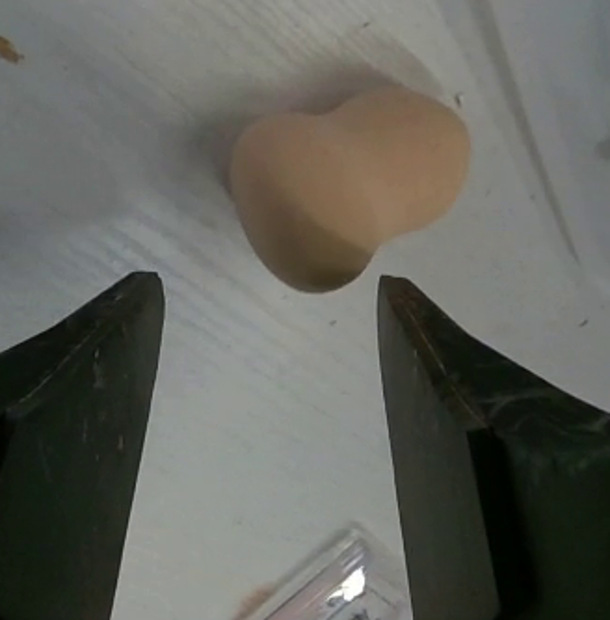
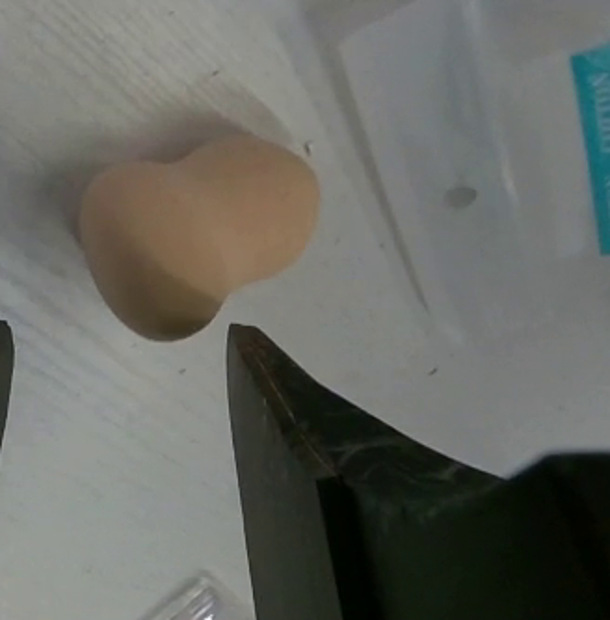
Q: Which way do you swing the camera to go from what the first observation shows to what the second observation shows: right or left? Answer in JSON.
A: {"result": "right"}
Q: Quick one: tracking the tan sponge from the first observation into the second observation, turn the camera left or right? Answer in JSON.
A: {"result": "left"}
